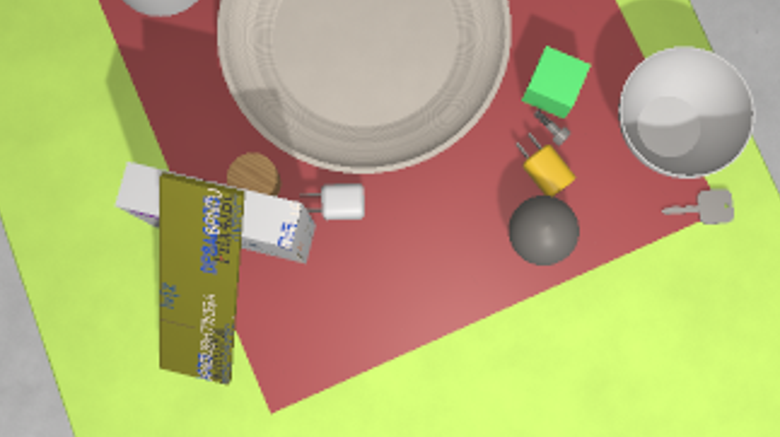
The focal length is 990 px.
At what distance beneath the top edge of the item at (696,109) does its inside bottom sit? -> 51 millimetres
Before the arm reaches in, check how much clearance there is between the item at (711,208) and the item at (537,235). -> 77 millimetres
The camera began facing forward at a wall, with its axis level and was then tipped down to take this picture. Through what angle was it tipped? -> 82 deg
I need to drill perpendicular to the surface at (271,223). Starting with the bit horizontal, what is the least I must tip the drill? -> 90 deg
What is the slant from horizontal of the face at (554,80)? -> 1 deg
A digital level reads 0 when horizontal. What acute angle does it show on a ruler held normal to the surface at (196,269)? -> 41 deg
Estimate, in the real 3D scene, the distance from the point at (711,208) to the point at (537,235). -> 159 millimetres
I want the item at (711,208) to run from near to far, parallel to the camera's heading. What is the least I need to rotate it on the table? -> 88 deg
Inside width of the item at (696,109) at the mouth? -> 100 millimetres
